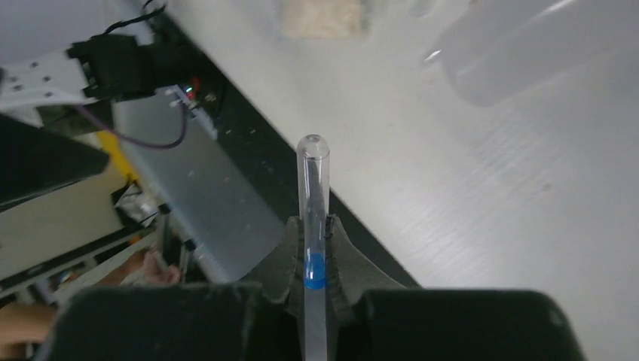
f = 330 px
**Question:** Which one's nearer, the spot at pixel (618, 255) or the spot at pixel (265, 164)?
**Answer:** the spot at pixel (618, 255)

